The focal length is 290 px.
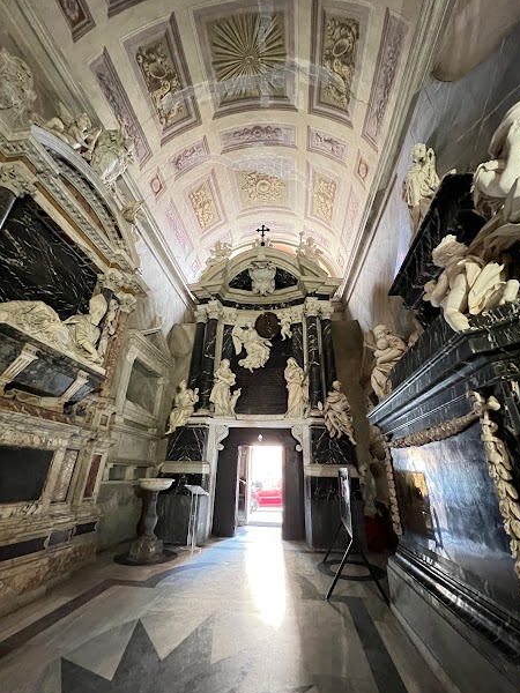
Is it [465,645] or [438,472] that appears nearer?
[465,645]

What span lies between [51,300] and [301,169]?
713 cm

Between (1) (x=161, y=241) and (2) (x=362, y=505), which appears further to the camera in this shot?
(1) (x=161, y=241)

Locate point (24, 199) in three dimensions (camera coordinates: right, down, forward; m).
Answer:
(-2.92, -1.83, 3.52)

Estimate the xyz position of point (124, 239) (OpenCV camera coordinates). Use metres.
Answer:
(-2.35, -1.86, 4.95)

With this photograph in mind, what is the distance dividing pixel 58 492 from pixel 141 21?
7.61 m

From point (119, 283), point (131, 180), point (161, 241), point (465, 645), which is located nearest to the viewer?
point (465, 645)

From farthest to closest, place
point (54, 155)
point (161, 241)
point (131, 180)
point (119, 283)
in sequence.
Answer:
1. point (161, 241)
2. point (131, 180)
3. point (119, 283)
4. point (54, 155)

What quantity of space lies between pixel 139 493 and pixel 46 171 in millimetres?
5732

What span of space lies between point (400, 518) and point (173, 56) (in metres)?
8.41

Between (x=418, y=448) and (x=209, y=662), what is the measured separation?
7.47 ft

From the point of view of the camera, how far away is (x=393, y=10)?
439 centimetres

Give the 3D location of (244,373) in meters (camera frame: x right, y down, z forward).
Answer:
(-0.42, 0.72, 7.73)

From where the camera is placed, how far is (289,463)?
665 centimetres

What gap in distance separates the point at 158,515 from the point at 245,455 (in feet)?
11.8

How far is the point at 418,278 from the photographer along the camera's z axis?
3.02m

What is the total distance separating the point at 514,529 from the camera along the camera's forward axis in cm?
141

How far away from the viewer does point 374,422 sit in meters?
3.59

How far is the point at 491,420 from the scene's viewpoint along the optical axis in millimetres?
1579

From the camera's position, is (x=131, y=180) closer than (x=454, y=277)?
No

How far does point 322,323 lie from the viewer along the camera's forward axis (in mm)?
7892

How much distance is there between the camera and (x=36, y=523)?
331cm

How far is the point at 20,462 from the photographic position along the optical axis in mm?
3175
